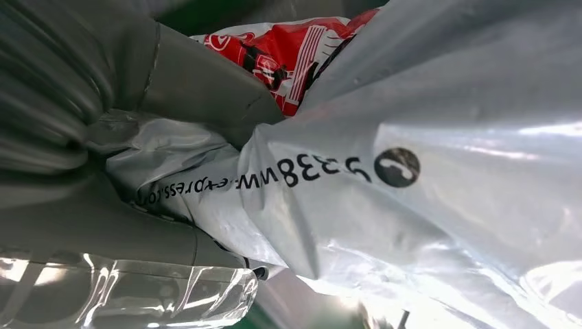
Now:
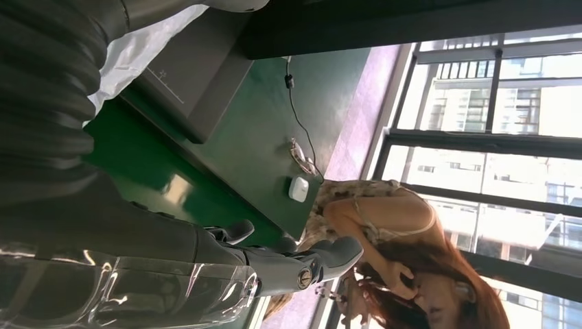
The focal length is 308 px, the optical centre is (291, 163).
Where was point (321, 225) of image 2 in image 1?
out of view
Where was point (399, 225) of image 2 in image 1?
out of view
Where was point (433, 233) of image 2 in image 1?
out of view
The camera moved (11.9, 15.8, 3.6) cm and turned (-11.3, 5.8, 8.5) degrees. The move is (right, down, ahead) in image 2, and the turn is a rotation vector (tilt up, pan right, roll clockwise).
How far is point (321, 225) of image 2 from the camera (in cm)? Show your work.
In image 1: out of view, so can't triangulate
Depth: about 100.9 cm
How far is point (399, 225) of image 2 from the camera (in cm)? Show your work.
In image 1: out of view, so can't triangulate
Depth: about 90.9 cm
